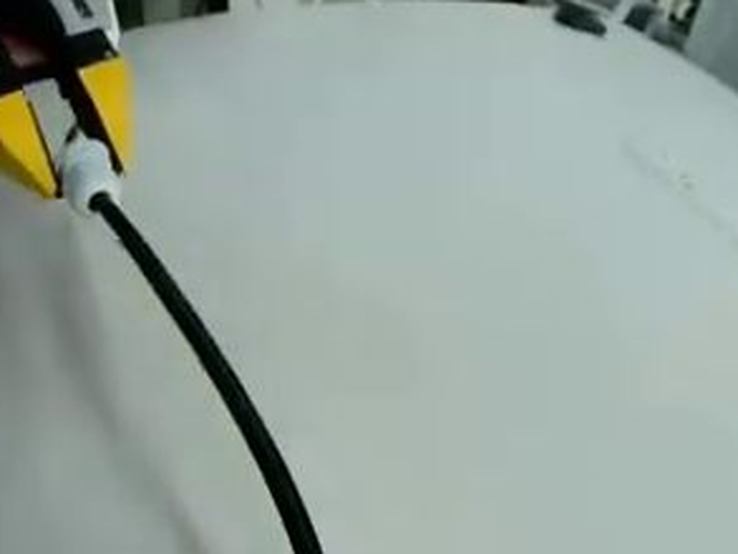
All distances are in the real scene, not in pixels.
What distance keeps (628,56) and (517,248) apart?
0.661 meters

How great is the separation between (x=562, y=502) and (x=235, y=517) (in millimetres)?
130

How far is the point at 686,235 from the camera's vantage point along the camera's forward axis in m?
0.363

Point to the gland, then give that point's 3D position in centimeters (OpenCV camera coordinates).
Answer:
(84, 172), at (-9.7, -3.9, 16.4)

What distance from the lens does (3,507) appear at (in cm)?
15.5

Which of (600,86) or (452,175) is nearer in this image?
(452,175)

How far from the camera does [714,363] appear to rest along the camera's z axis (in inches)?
10.45

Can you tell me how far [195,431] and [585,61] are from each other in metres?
0.695

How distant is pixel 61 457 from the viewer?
0.578ft

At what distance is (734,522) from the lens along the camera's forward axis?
0.627 feet

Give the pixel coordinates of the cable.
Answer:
(243,419)

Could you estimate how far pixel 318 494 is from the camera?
7.23 inches

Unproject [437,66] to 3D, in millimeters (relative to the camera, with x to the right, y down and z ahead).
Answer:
(74, -220, 525)

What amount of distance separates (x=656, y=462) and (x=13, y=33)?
36.9 centimetres

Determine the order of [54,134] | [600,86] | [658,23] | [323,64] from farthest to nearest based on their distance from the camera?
[658,23] → [600,86] → [323,64] → [54,134]

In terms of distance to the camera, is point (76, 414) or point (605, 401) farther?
point (605, 401)

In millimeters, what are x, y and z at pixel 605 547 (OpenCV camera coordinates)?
(99, 104, 179)

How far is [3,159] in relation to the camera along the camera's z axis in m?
0.162

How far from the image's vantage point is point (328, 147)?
0.368m
